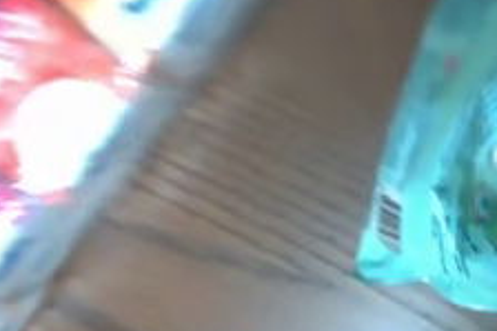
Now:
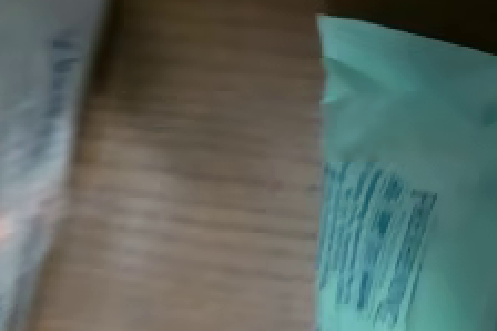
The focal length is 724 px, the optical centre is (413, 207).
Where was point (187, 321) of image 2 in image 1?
[329, 59]
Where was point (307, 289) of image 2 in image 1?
[403, 57]
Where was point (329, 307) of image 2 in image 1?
[432, 31]
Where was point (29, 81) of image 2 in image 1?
out of view
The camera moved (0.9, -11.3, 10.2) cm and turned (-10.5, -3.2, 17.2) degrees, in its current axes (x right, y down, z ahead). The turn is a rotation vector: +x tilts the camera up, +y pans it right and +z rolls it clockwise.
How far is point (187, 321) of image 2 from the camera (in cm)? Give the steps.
Match in image 1: (329, 59)
Lens distortion: small
Corrected for the turn = (329, 59) rotated by (10.5, 3.2, -17.2) degrees = (304, -55)
Shift in y = -55 − 321 = -376 px
Pixels from centre = -55 − 207 = -262 px
Depth = (focal length × move down − pixels from centre × move ahead) ÷ shift = (724 × (-11.3) − (-262) × 10.2) ÷ (-376) = (-8181.2 − (-2672.4)) ÷ (-376) = -5508.8 ÷ (-376) = 14.7 cm
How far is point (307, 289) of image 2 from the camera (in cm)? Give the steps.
Match in image 1: (403, 57)
Lens distortion: small
Corrected for the turn = (403, 57) rotated by (10.5, 3.2, -17.2) degrees = (377, -82)
Shift in y = -82 − 289 = -371 px
Pixels from centre = -82 − 207 = -289 px
Depth = (focal length × move down − pixels from centre × move ahead) ÷ shift = (724 × (-11.3) − (-289) × 10.2) ÷ (-371) = (-8181.2 − (-2947.8)) ÷ (-371) = -5233.4 ÷ (-371) = 14.1 cm
